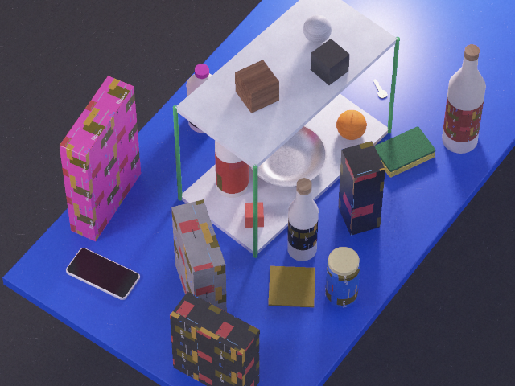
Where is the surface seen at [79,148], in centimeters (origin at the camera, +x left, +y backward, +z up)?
(34.4, -392.8, 8.6)

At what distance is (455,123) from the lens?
4211 millimetres

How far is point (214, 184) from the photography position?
423.1 centimetres

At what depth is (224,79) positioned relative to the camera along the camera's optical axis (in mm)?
4004

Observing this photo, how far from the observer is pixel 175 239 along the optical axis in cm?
403.4

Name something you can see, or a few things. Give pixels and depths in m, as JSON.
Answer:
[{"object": "block", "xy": [249, 215], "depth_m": 4.142}]

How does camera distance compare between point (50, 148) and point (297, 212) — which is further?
point (50, 148)

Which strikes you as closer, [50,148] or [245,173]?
[245,173]

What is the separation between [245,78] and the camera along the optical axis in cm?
392.6

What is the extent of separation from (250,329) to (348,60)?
575 mm

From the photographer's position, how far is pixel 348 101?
4354mm

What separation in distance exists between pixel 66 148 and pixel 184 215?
0.865 ft

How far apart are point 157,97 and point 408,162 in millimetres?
1165

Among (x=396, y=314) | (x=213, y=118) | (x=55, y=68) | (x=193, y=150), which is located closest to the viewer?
(x=213, y=118)

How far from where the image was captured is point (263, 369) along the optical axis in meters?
3.994

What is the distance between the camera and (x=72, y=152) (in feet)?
12.889

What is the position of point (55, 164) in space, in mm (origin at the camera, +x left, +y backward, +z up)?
(508, -5124, 72)

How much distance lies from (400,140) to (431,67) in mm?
231
